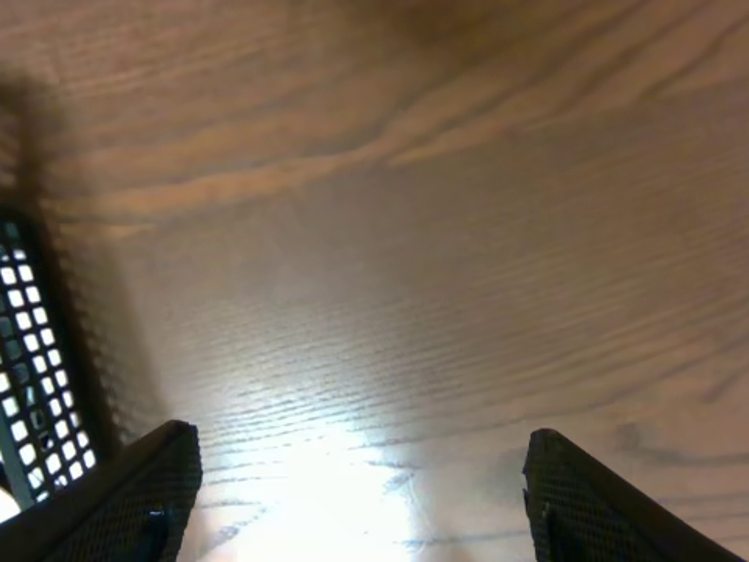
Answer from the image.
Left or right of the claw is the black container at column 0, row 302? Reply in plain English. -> The black container at column 0, row 302 lies to the gripper's left.
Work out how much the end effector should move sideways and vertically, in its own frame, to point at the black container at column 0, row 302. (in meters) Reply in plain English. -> To line the gripper up with the black container at column 0, row 302 in its own frame, it should move 0.177 m left and 0.042 m down.
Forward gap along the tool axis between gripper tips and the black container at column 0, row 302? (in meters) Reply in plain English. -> For the fingertips to be even with the black container at column 0, row 302, the arm must advance 0.146 m.
